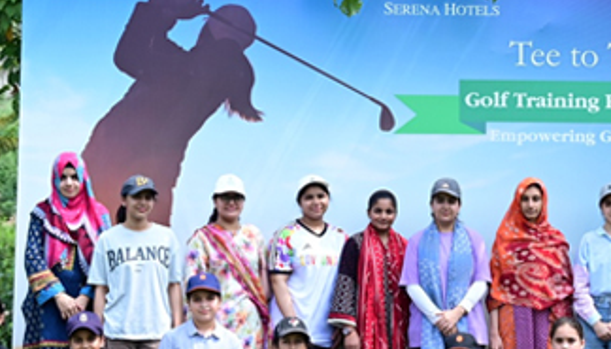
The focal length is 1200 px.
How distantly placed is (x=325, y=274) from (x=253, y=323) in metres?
0.47

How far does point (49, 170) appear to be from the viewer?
7.08 m

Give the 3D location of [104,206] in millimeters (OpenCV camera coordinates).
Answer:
(-1152, 188, 7053)

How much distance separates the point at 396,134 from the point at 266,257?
116 centimetres

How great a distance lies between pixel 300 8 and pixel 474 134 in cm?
129

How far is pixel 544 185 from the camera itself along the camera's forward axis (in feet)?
22.3

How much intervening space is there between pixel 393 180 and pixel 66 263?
1957 millimetres

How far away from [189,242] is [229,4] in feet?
5.05

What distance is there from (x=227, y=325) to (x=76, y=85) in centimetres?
177

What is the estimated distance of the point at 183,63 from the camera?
722 centimetres

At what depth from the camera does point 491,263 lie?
6630mm

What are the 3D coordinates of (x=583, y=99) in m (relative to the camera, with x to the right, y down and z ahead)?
(1.68, -0.46, 7.13)

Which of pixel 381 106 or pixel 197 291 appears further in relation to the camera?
pixel 381 106

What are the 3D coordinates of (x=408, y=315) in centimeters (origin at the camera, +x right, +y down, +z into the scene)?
(57, 79, 662)

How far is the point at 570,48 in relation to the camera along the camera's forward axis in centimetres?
717

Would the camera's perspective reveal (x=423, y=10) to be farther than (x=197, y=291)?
Yes

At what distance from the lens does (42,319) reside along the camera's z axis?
250 inches

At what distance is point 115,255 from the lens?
6275 millimetres

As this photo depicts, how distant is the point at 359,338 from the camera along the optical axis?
21.4ft

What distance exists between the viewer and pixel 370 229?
6674 millimetres
